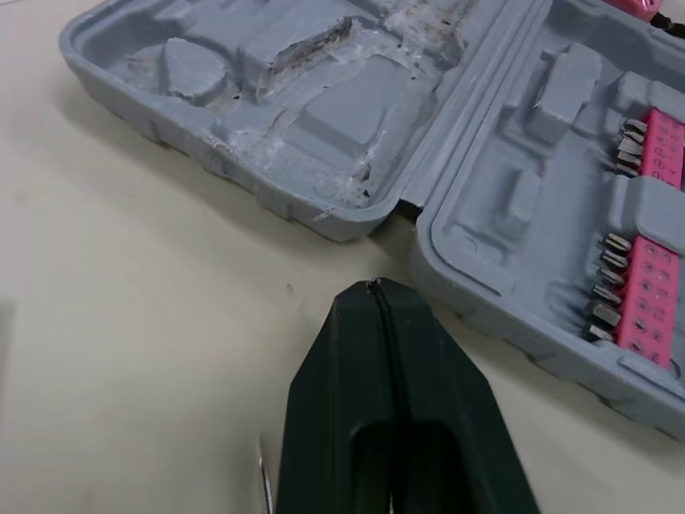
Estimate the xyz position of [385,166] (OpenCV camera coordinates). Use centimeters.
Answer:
(1.7, -3.4, 15.5)

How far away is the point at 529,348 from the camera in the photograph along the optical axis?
0.127m

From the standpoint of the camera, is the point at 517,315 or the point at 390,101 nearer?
the point at 517,315

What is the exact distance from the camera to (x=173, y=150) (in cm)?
15.6

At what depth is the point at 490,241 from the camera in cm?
14.9

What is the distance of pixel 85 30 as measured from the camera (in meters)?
0.142

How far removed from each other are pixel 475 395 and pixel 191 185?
0.412 feet

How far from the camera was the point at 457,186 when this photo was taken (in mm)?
138

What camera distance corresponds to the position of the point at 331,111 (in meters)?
0.158

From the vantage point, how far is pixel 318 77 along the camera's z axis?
16.7 centimetres

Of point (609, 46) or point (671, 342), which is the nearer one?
point (671, 342)

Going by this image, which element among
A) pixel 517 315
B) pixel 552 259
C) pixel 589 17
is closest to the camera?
pixel 517 315

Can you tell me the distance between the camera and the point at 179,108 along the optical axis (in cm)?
13.9

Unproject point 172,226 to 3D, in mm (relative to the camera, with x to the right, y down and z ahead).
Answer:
(-58, -11, 145)

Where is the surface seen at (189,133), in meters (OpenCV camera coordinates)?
(-0.049, -0.041, 0.136)

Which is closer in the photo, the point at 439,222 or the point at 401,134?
the point at 439,222

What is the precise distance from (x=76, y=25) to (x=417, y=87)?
0.414 ft

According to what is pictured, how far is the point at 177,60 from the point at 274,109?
39 millimetres

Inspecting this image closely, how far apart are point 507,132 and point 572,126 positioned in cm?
3.8

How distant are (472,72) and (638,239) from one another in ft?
0.298

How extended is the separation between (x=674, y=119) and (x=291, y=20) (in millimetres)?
183

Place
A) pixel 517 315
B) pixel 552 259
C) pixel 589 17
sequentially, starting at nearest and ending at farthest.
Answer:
pixel 517 315
pixel 552 259
pixel 589 17

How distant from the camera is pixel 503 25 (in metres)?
0.190
